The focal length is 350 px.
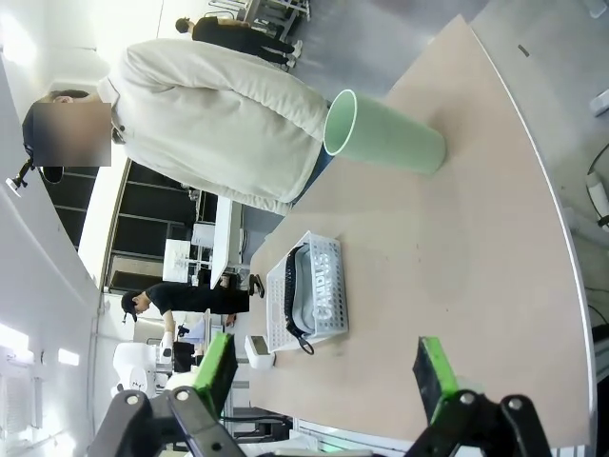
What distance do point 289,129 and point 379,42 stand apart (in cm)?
154.0

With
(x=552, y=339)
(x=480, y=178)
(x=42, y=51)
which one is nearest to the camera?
(x=552, y=339)

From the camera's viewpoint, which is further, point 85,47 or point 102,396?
point 102,396

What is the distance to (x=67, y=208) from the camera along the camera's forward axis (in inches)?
165.52

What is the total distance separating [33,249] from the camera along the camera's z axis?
320.0 centimetres

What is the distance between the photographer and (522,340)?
0.284 m

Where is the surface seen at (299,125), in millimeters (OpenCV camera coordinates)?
(0, -255, 748)

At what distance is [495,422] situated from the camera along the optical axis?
83mm

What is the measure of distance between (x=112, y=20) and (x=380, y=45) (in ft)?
10.021

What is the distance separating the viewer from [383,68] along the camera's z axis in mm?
1841

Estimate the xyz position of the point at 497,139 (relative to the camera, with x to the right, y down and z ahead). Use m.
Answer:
(0.226, -0.114, 0.341)

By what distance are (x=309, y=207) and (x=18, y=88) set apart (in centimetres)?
417.0

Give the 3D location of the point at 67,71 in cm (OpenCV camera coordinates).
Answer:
(-295.3, -213.4, 334.1)

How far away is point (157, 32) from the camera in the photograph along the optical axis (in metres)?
3.252

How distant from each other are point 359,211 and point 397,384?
11.88 inches

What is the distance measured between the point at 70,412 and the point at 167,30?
203.12 inches

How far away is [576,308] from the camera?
23.5 centimetres

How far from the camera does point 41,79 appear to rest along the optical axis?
3.205 meters

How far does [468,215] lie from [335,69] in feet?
8.203

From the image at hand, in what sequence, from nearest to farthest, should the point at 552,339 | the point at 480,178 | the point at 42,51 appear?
the point at 552,339 < the point at 480,178 < the point at 42,51

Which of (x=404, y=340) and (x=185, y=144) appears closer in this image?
(x=404, y=340)

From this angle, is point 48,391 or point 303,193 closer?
point 303,193

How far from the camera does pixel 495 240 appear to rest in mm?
337
